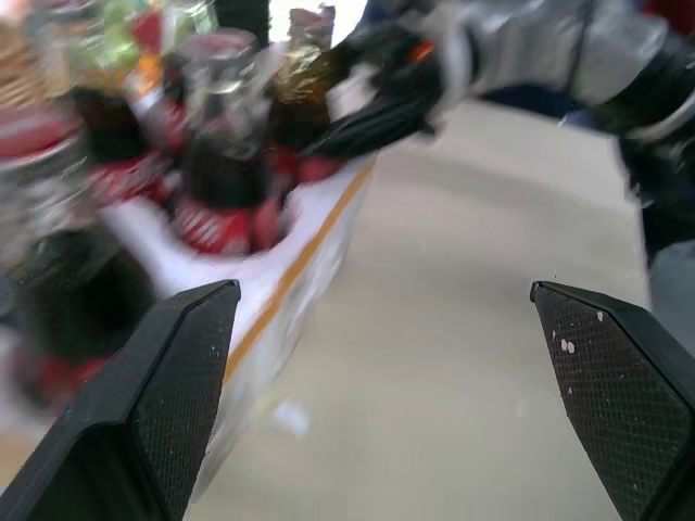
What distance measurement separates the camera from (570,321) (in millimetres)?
87

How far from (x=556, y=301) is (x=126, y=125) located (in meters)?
0.220

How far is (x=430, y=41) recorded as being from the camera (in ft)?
0.874

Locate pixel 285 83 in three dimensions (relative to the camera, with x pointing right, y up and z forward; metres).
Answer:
(-0.036, 0.104, 0.245)

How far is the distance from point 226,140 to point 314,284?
0.116 meters

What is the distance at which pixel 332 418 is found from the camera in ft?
0.826

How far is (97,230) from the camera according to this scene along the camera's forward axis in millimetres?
137

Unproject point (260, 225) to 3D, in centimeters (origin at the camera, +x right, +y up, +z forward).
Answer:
(-4.5, 1.9, 21.8)

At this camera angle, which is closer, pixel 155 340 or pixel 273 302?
pixel 155 340

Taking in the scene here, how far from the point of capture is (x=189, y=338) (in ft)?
0.241

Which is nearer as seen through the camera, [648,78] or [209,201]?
[209,201]

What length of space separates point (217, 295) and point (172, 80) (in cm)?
13.8

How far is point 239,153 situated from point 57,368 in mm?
112

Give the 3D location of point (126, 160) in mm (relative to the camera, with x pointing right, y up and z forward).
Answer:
(-117, 54, 223)

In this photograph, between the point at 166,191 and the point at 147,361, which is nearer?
the point at 147,361

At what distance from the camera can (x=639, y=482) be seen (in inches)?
2.55

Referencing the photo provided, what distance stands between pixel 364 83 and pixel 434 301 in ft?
0.540

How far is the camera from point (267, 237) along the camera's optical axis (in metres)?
0.224

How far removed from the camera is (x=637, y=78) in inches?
11.09

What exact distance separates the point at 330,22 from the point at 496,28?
0.370 feet

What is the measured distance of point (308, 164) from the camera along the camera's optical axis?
25.5 cm

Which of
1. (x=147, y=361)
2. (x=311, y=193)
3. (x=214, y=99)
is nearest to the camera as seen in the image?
(x=147, y=361)

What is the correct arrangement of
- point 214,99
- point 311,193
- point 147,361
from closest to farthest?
point 147,361 → point 214,99 → point 311,193
